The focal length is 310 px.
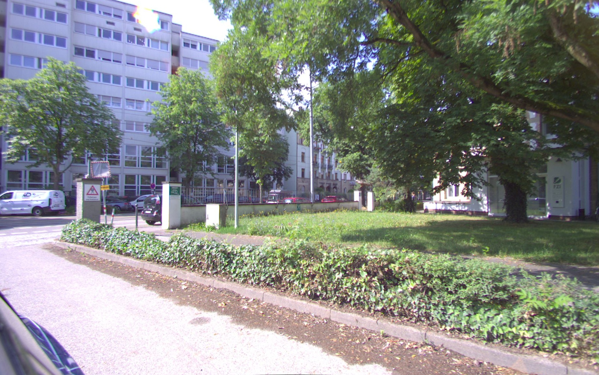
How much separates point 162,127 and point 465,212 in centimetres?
3033

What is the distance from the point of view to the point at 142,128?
145ft

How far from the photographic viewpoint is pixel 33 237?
13.1 meters

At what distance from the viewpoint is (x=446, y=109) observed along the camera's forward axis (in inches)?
434

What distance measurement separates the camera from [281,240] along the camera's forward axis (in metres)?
9.40

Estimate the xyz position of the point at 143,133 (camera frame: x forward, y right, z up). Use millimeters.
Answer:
(40168, -19594, 6569)

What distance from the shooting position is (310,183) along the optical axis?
2683 inches

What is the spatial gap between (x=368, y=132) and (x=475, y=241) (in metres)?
4.23

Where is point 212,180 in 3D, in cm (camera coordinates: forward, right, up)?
(4798, -1261, 84)

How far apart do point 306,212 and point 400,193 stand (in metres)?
6.02

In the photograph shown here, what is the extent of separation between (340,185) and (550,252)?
69.0 metres

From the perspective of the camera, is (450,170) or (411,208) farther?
(411,208)

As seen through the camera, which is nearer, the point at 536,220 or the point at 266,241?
the point at 266,241

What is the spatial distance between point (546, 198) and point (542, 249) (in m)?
8.05

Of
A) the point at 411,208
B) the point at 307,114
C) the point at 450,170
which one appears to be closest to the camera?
the point at 307,114

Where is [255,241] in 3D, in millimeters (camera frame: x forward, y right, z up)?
(9665, -1225, -1651)

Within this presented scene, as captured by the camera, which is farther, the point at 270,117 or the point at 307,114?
the point at 270,117

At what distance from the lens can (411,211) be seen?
21.1 m

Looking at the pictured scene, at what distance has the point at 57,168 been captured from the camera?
2847 centimetres

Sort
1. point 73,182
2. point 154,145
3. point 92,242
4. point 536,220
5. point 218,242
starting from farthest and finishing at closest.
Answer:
point 154,145, point 73,182, point 536,220, point 218,242, point 92,242

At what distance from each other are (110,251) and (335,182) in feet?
223

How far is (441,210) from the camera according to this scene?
77.6 ft

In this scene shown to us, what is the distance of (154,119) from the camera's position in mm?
40771
